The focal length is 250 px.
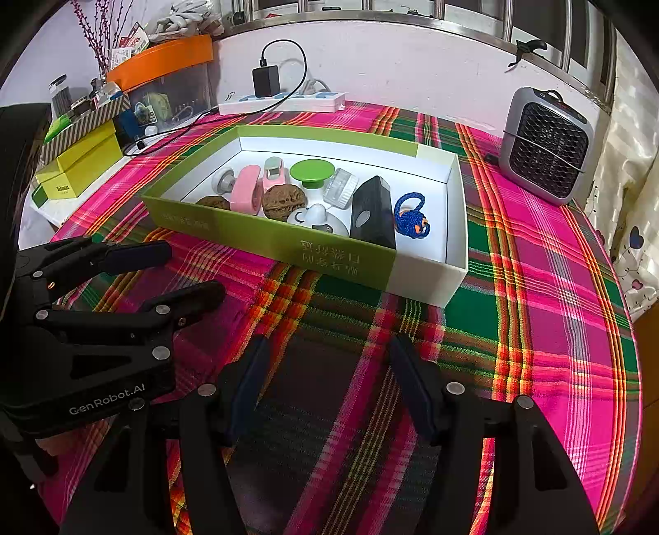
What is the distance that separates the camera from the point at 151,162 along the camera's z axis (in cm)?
29.3

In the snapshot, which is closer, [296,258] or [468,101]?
[296,258]

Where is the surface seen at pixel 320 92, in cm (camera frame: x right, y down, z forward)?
(-1.5, -36.4, 40.5)

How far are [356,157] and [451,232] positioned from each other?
0.12 metres

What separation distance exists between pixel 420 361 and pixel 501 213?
0.19m

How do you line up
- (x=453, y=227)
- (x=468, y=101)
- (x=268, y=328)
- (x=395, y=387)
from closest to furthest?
1. (x=395, y=387)
2. (x=268, y=328)
3. (x=453, y=227)
4. (x=468, y=101)

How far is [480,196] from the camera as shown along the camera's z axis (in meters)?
0.21

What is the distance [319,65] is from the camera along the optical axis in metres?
0.40

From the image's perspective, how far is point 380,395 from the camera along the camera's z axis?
109mm

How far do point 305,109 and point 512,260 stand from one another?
40.4 centimetres

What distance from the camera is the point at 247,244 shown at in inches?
6.17

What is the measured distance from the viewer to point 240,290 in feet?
0.48

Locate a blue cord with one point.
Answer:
(409, 219)

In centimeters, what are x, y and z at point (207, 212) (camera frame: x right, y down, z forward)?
(-7.7, -4.1, 14.5)

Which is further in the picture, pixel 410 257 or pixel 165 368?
pixel 410 257

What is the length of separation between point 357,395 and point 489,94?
21.74 inches

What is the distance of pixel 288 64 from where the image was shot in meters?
0.41

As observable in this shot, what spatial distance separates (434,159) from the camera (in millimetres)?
201
